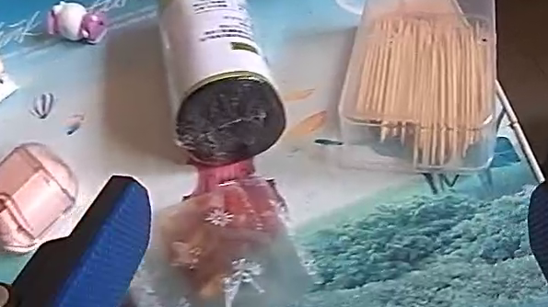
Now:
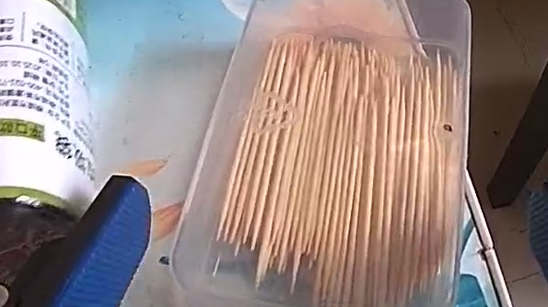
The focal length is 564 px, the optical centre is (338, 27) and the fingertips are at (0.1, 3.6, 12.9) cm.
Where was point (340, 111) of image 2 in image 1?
[422, 53]
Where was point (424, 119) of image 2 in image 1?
[471, 54]
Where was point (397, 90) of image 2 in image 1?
[454, 41]
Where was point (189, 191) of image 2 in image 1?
[338, 100]
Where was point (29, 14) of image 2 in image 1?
out of view
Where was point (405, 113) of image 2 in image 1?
[460, 52]
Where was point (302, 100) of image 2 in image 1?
[399, 48]
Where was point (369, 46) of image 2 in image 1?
[435, 20]
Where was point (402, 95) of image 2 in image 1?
[457, 43]
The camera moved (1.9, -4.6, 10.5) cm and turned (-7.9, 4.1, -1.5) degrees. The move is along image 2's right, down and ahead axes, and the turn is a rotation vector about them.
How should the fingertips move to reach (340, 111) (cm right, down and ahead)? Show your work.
In image 1: (422, 53)
Lens distortion: small
With the camera's turn undone = (422, 53) rotated by (7.9, -4.1, 1.5) degrees = (382, -23)
Shift in y = -23 − 111 = -134 px
Pixels from centre = -23 − 27 = -50 px
Depth = (focal length × move down − pixels from centre × move ahead) ÷ shift = (564 × (-4.6) − (-50) × 10.5) ÷ (-134) = (-2594.4 − (-525)) ÷ (-134) = -2069.4 ÷ (-134) = 15.4 cm
Right of the camera = (x − centre x) × depth ÷ focal length = (340 − 338) × 15.4 ÷ 564 = 0.1 cm
Down from the camera = (y − centre y) × depth ÷ focal length = (111 − 27) × 15.4 ÷ 564 = 2.3 cm
From the fingertips = (right, down, depth) − fingertips = (0.1, 2.3, 15.4) − (0.1, 3.6, 12.9) = (0.0, -1.3, 2.5) cm
If I closed now, would that point be between the fingertips? no
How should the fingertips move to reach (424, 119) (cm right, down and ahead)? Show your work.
In image 1: (471, 54)
Lens distortion: small
With the camera's turn undone = (471, 54) rotated by (7.9, -4.1, 1.5) degrees = (430, -21)
Shift in y = -21 − 119 = -140 px
Pixels from centre = -21 − 27 = -48 px
Depth = (focal length × move down − pixels from centre × move ahead) ÷ shift = (564 × (-4.6) − (-48) × 10.5) ÷ (-140) = (-2594.4 − (-504)) ÷ (-140) = -2090.4 ÷ (-140) = 14.9 cm
Right of the camera = (x − centre x) × depth ÷ focal length = (424 − 338) × 14.9 ÷ 564 = 2.3 cm
Down from the camera = (y − centre y) × depth ÷ focal length = (119 − 27) × 14.9 ÷ 564 = 2.4 cm
From the fingertips = (right, down, depth) − fingertips = (2.3, 2.4, 14.9) − (0.1, 3.6, 12.9) = (2.2, -1.2, 2.0) cm
If I closed now, would that point be between the fingertips? no
